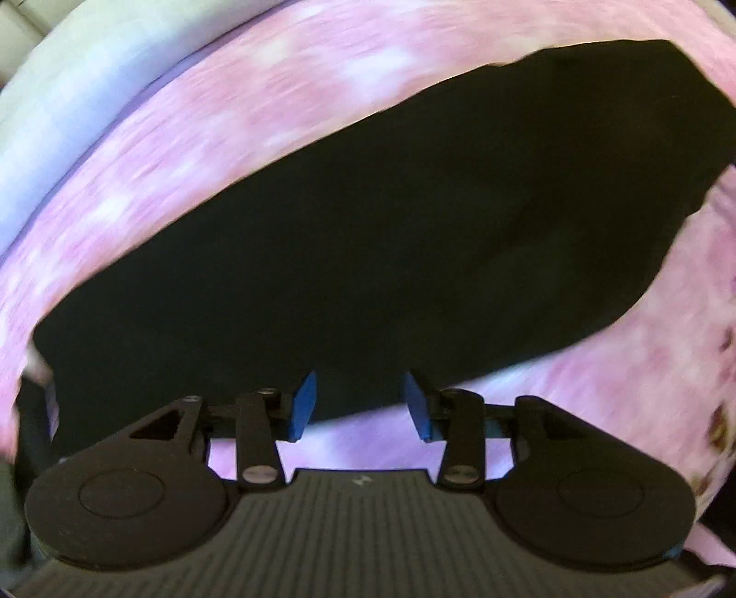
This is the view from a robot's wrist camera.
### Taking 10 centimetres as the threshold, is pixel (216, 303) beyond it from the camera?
yes

